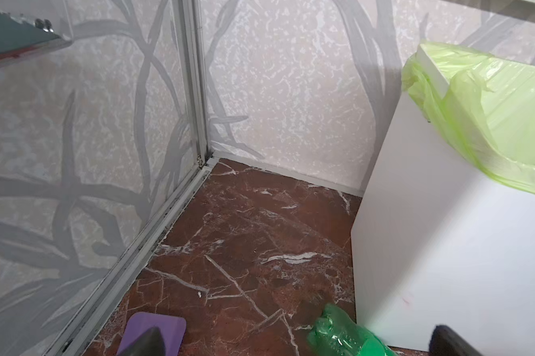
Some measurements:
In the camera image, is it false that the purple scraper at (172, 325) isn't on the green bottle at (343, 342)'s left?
Yes.
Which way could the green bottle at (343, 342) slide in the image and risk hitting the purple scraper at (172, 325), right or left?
Left.
